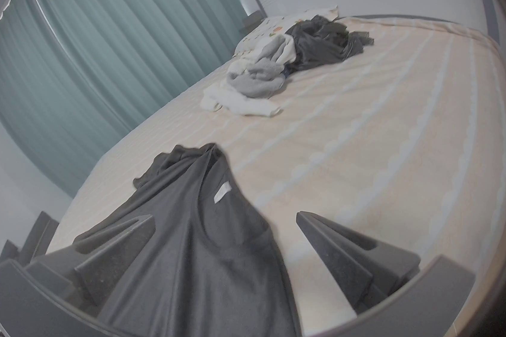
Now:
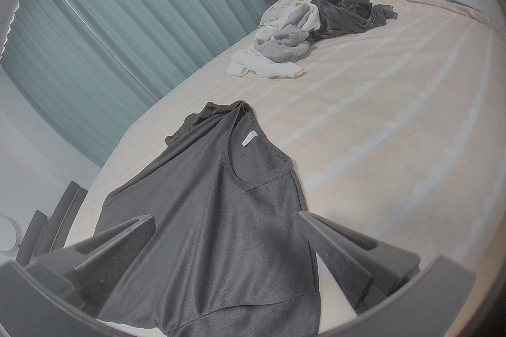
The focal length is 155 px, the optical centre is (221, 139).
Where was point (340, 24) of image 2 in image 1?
[316, 54]
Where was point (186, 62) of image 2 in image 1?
[160, 91]
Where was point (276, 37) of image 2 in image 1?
[249, 71]
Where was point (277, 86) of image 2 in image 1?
[252, 126]
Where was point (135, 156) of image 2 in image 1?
[103, 195]
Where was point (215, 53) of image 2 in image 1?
[190, 82]
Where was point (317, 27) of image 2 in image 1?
[292, 59]
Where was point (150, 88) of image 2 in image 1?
[124, 116]
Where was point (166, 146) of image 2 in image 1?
[134, 190]
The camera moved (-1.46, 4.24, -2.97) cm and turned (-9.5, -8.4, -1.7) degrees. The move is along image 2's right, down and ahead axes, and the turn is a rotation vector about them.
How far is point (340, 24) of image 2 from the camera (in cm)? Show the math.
In image 1: (316, 54)
Lens distortion: too large to triangulate
Depth ~ 27.9 cm
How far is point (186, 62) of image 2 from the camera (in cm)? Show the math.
In image 1: (160, 91)
Lens distortion: small
With the camera's turn undone = (160, 91) rotated by (9.5, 8.4, 1.7) degrees = (184, 62)
Parallax in x = 184 - 186 = -2 px, too small to triangulate
Depth ~ 147.1 cm
